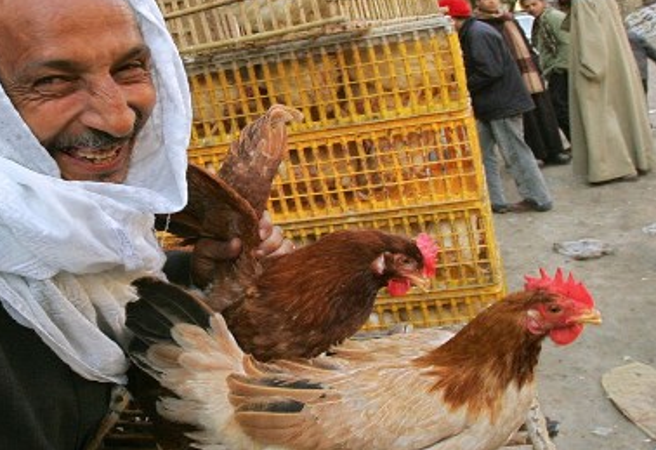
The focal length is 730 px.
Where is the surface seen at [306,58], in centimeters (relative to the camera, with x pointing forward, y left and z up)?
(319, 10, 73)

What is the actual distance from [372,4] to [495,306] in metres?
1.99

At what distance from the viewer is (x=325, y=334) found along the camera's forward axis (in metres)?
2.28

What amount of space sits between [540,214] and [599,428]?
13.0ft

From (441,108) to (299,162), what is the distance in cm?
69

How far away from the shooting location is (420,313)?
3311 millimetres

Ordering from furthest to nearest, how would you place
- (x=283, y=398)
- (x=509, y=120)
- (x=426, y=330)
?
1. (x=509, y=120)
2. (x=426, y=330)
3. (x=283, y=398)

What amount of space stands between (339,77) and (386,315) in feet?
3.57

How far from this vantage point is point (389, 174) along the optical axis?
327cm

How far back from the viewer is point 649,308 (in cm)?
487

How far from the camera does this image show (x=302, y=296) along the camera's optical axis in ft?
7.34

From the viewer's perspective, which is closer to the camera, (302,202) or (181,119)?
(181,119)

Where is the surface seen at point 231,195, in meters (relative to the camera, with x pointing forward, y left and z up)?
(2.14, 0.29, 0.09)

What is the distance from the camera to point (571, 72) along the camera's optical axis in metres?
8.24

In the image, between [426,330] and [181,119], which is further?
[426,330]

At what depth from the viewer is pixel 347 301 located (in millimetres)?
2312

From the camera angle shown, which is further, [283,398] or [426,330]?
[426,330]

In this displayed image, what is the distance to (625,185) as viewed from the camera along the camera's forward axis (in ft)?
26.0

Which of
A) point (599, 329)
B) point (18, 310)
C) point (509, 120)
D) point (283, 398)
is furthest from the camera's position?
point (509, 120)

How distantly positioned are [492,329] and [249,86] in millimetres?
1832

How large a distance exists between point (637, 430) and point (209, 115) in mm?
2457

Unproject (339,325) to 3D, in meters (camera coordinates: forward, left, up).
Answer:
(2.30, -0.03, -0.31)

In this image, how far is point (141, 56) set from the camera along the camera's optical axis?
5.41ft
